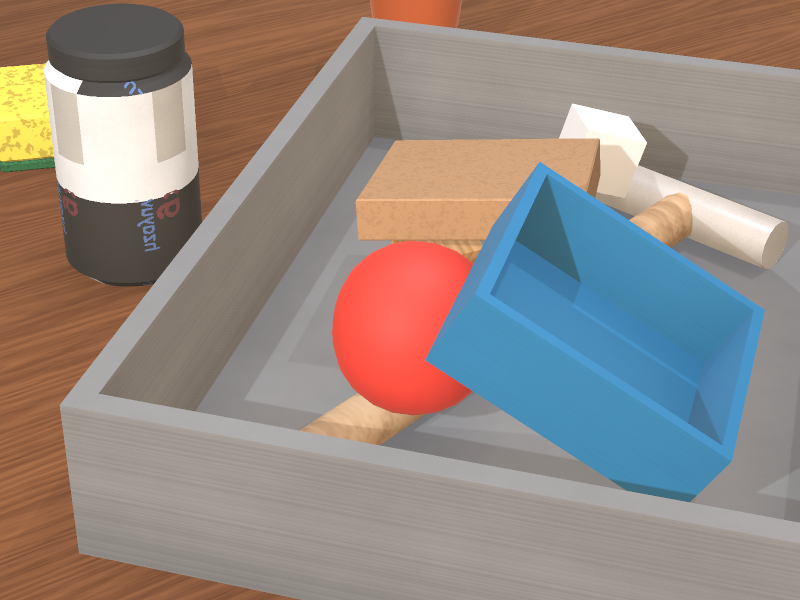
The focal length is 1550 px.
How far away does the jar at [123, 140] sit from the point where this was shot? Tell me briefly. Roughly 752 millimetres from the viewpoint.
Where along the depth axis is the tray at [613, 324], counting from the camera? Tell me briefly. Somewhere near 664 millimetres.
Depth to the cube at [613, 145], please. Tell me briefly. The camera is 816 millimetres from the cube at [613, 145].
Measure the jar at [123, 140] to the tray at [613, 324], straight line. Tell me briefly. About 257 millimetres, straight-line.
How much distance separates the camera from the spot at pixel [590, 122]? Tell me briefly. Depth: 819 millimetres.
At what distance from the camera does the spot at pixel [110, 502] appear? Tell me briefly. The depth is 613 millimetres.
how far away is the box at [462, 184] from the camera in this shot
Tell me briefly. Close to 728 millimetres.
